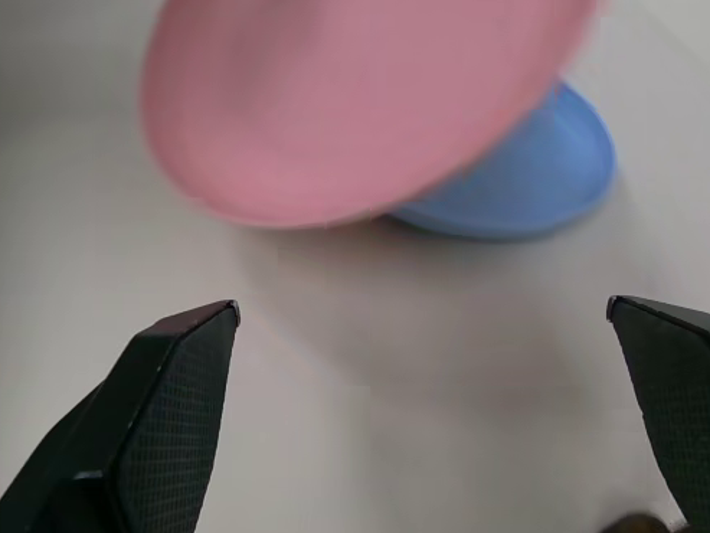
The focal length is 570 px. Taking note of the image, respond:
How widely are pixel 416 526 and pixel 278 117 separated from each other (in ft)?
0.55

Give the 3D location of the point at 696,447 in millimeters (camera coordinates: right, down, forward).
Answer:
(47, 25, 77)

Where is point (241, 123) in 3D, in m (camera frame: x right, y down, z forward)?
(-0.049, -0.062, 0.246)

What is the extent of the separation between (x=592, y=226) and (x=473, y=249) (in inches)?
2.90

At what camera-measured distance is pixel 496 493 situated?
0.21 meters

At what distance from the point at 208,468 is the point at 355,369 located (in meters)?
0.15

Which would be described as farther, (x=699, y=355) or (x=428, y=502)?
(x=428, y=502)

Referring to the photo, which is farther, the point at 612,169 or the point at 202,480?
the point at 612,169

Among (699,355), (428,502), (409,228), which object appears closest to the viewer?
(699,355)

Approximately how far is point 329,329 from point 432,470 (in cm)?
7.2

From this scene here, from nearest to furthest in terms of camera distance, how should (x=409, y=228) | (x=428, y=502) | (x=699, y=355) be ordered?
(x=699, y=355) → (x=428, y=502) → (x=409, y=228)

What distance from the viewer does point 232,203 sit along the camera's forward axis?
22.1 cm

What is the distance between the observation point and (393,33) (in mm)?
230

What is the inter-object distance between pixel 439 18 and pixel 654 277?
0.553 ft

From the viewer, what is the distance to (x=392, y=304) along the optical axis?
255mm

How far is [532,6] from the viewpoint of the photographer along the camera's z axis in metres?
0.20

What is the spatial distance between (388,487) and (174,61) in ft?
0.69

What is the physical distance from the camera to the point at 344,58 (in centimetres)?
23.6

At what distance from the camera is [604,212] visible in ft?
1.01

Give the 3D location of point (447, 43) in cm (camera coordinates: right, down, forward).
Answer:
(3.5, -8.4, 21.6)

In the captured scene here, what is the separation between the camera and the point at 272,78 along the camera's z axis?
0.822 ft

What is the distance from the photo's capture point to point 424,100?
0.21 metres

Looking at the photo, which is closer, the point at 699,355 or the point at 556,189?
the point at 699,355
